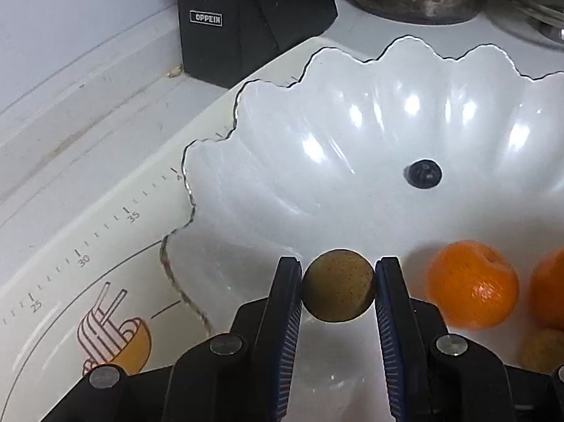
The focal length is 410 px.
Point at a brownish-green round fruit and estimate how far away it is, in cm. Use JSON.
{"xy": [339, 286], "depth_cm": 11.0}
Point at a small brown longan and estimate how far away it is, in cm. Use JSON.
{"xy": [544, 348], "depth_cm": 16.2}
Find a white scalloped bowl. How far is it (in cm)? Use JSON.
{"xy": [474, 128], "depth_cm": 28.3}
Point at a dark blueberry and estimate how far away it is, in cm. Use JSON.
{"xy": [422, 173], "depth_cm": 26.1}
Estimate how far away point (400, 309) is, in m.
0.090
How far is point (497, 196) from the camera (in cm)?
26.1
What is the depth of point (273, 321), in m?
0.085
